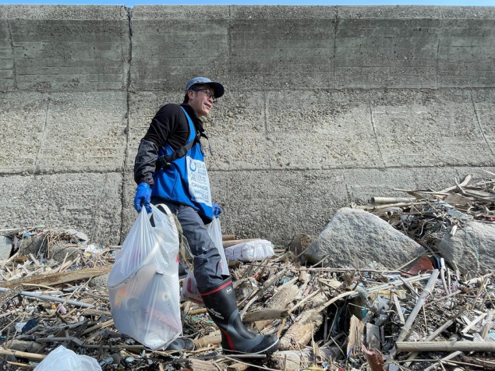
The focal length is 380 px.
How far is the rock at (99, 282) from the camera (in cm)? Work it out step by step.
Edge pixels: (89, 281), (107, 281)
Real size ≈ 17.4 cm
Size in the image = 107 − 89 = 18 px
Distance from the camera = focal length × real size / size in the image = 380 × 17.4 / 18 = 367.3 cm
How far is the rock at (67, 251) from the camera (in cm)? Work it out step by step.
Edge pixels: (49, 252), (82, 252)
Real size ≈ 38.3 cm
Size in the image = 82 − 49 = 33 px
Distance from the camera = focal length × real size / size in the image = 380 × 38.3 / 33 = 441.0 cm
